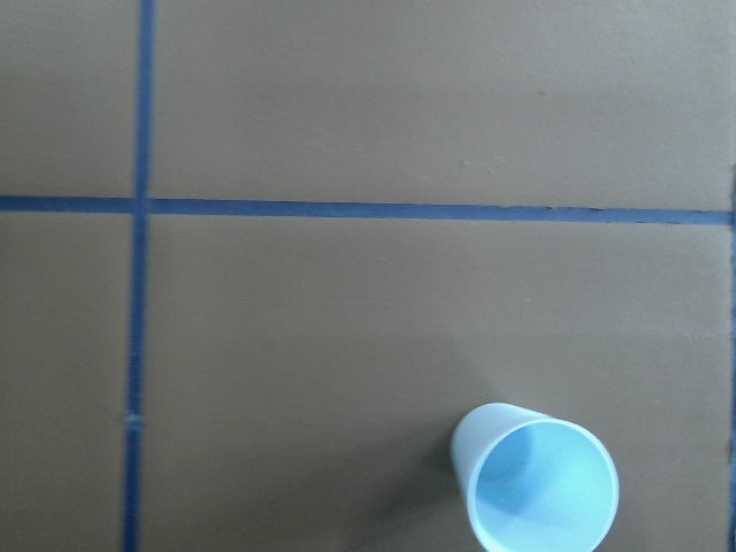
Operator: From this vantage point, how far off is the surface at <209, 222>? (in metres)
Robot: About 0.343 metres.
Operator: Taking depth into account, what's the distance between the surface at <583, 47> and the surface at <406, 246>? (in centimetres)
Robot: About 18.4 centimetres.
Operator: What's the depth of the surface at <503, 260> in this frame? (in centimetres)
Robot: About 35.8 centimetres.
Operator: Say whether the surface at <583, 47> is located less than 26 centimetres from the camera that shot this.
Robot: No.
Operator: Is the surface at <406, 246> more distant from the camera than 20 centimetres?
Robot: Yes.
